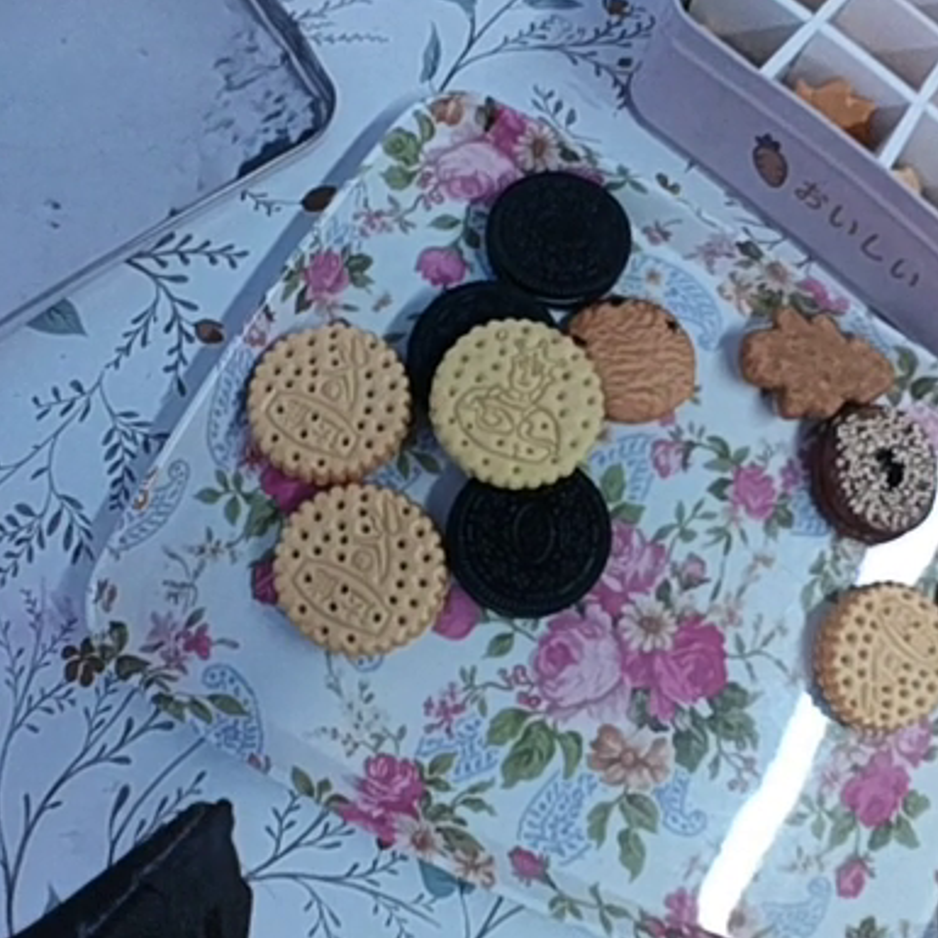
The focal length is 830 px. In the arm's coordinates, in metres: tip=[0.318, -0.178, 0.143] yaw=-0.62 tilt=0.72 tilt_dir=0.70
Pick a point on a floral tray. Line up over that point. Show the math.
Floral tray: pixel (627, 761)
Spot straight below the gripper: (492, 739)
Error right in the image ≈ 0.039 m
Error up in the image ≈ -0.007 m
Image right, in the arm's axes = (cos(yaw), sin(yaw)) = (cos(-0.62), sin(-0.62)) = (0.814, -0.581)
Image up, in the arm's axes = (-sin(yaw), cos(yaw)) = (0.581, 0.814)
Move = error right × image right + error up × image up = 0.039 × (0.814, -0.581) + (-0.007) × (0.581, 0.814) = (0.028, -0.028) m
Target = tip + move = (0.318, -0.178) + (0.028, -0.028) = (0.346, -0.206) m
Distance to move = √(0.028² + (-0.028)²) = 0.040 m
Lined up already (within 0.02 m)? 0.040 ≥ 0.02, so no
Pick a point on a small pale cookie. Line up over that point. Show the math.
Small pale cookie: pixel (880, 656)
Spot straight below the gripper: (492, 739)
Error right in the image ≈ 0.118 m
Error up in the image ≈ 0.022 m
Image right, in the arm's axes = (cos(yaw), sin(yaw)) = (cos(-0.62), sin(-0.62)) = (0.814, -0.581)
Image up, in the arm's axes = (-sin(yaw), cos(yaw)) = (0.581, 0.814)
Move = error right × image right + error up × image up = 0.118 × (0.814, -0.581) + 0.022 × (0.581, 0.814) = (0.109, -0.051) m
Target = tip + move = (0.318, -0.178) + (0.109, -0.051) = (0.427, -0.229) m
Distance to move = √(0.109² + (-0.051)²) = 0.120 m
Lined up already (within 0.02 m)? 0.120 ≥ 0.02, so no
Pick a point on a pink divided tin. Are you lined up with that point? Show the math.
Pink divided tin: pixel (907, 6)
Spot straight below the gripper: (492, 739)
Error right in the image ≈ 0.139 m
Error up in the image ≈ 0.250 m
Image right, in the arm's axes = (cos(yaw), sin(yaw)) = (cos(-0.62), sin(-0.62)) = (0.814, -0.581)
Image up, in the arm's axes = (-sin(yaw), cos(yaw)) = (0.581, 0.814)
Move = error right × image right + error up × image up = 0.139 × (0.814, -0.581) + 0.250 × (0.581, 0.814) = (0.258, 0.123) m
Target = tip + move = (0.318, -0.178) + (0.258, 0.123) = (0.576, -0.055) m
Distance to move = √(0.258² + 0.123²) = 0.286 m
Lined up (within 0.02 m)? 0.286 ≥ 0.02, so no
